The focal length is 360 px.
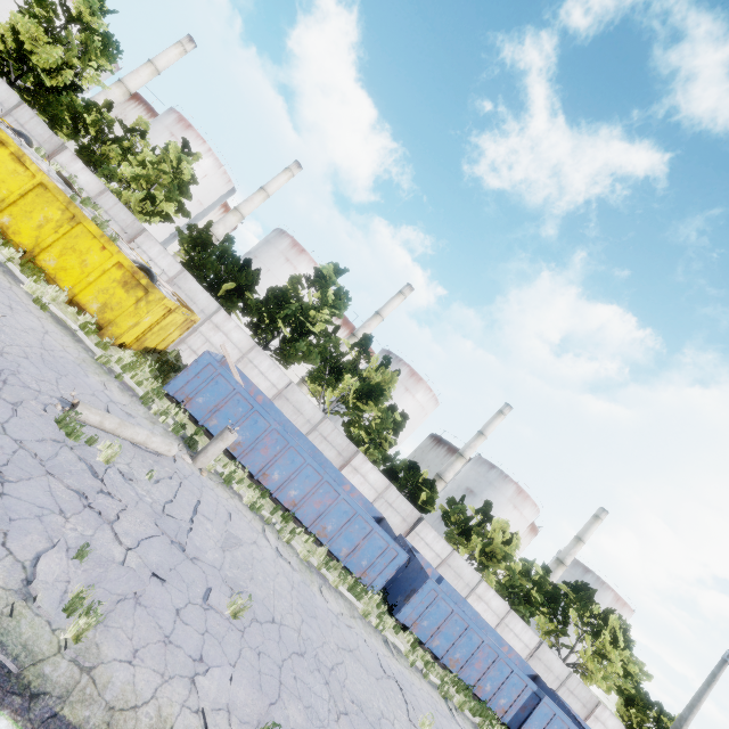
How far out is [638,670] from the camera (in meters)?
26.8

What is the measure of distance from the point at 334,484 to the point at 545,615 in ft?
89.5

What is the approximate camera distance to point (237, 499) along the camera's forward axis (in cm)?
1178

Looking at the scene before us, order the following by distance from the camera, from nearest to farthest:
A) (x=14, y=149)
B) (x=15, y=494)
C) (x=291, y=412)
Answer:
1. (x=15, y=494)
2. (x=14, y=149)
3. (x=291, y=412)

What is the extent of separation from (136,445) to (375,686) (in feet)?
28.8

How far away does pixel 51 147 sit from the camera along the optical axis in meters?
19.4

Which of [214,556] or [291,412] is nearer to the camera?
[214,556]

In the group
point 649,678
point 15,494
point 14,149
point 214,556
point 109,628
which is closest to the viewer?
point 109,628

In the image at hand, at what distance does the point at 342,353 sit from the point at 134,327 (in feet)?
44.7

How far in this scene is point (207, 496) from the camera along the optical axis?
10250mm

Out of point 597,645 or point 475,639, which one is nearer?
point 475,639

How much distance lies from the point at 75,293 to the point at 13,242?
8.78ft

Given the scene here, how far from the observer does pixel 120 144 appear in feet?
83.9

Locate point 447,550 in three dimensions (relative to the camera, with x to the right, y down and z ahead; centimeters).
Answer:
(513, 1156, 2262)

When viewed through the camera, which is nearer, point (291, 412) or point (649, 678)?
point (291, 412)

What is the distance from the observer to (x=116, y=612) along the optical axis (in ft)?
16.8

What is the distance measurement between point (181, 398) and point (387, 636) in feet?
37.7

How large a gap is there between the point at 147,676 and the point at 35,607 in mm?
1656

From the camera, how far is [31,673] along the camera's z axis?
378 centimetres

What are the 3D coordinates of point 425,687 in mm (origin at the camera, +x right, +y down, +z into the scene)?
(2060, 10915, 12320)

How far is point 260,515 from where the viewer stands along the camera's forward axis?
40.4 ft

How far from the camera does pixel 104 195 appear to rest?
65.4ft

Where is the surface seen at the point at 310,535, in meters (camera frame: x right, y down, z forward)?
(-2.16, 6.84, 14.55)
